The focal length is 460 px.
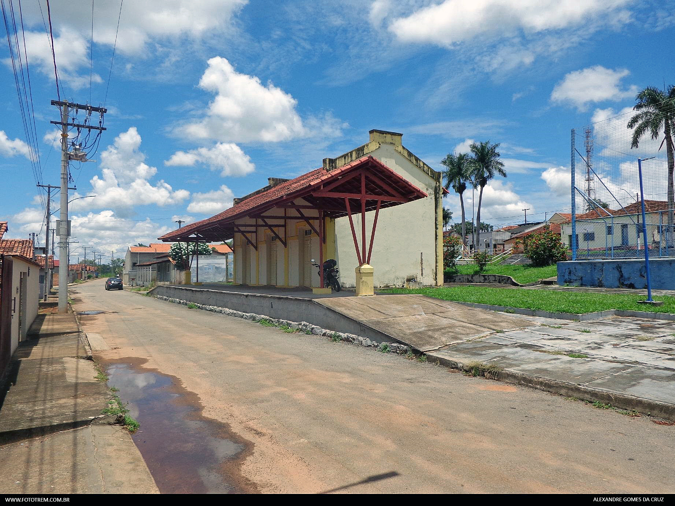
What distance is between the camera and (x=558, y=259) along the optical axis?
29.6m

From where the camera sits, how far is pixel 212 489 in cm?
365

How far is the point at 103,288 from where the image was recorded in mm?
53906

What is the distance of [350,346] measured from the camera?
33.7 ft

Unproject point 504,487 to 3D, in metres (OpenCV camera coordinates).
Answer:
(1.31, 1.83, 3.58)

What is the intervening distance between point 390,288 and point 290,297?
8.03m

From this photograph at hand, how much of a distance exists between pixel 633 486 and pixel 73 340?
1173 cm

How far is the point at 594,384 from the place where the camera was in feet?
20.3

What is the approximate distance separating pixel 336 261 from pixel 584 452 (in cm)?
1454

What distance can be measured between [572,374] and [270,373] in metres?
4.74

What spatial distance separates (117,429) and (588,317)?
11159 mm

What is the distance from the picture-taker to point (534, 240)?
30.5 meters

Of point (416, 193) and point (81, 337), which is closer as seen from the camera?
point (81, 337)

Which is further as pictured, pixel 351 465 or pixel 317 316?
pixel 317 316

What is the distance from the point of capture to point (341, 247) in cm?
1983

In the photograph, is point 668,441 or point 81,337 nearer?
point 668,441

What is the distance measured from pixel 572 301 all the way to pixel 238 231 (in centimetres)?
1518

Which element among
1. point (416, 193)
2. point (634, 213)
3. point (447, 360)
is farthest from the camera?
point (634, 213)

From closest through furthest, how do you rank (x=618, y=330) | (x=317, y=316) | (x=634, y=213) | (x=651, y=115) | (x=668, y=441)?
(x=668, y=441) → (x=618, y=330) → (x=317, y=316) → (x=634, y=213) → (x=651, y=115)

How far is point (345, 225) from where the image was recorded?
65.2 feet

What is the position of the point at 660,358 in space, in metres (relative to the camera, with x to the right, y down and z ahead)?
(5.27, 1.73, 7.47)

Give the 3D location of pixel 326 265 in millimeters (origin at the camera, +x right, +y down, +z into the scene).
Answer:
(-384, 470, 16562)

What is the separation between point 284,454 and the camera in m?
4.34
